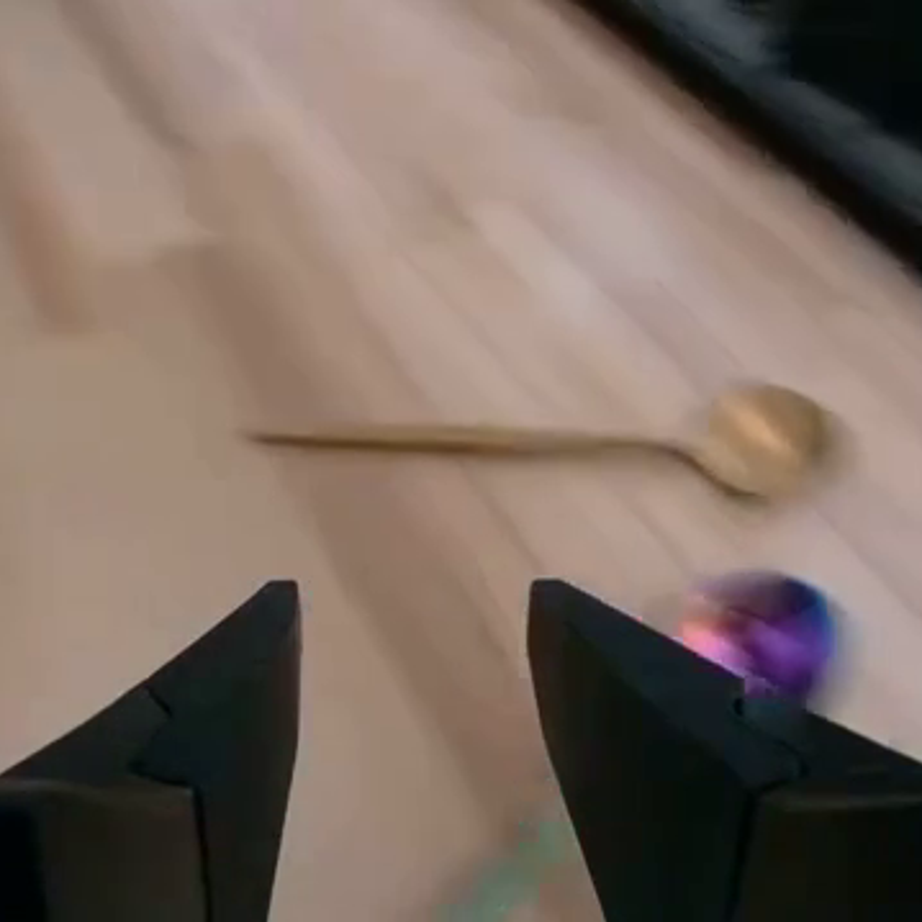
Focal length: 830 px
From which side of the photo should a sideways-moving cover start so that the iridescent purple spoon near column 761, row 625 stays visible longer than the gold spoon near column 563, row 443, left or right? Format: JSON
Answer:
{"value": "left"}
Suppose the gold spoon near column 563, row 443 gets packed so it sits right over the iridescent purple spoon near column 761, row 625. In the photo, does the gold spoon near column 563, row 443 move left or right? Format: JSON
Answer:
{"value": "right"}
